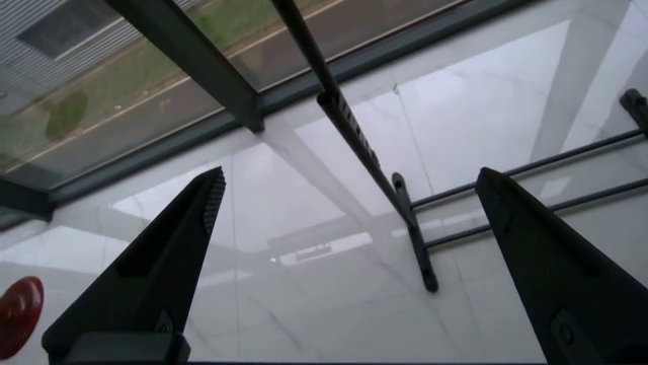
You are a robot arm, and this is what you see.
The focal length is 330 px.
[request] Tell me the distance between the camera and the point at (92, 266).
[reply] About 1.46m.
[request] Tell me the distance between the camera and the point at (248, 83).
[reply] Depth: 1.35m.
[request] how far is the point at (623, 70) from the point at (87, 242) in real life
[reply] Approximately 2.13m.
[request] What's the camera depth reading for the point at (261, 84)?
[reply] Its depth is about 1.38m.
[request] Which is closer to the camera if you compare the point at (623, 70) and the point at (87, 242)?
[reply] The point at (623, 70) sits closer.
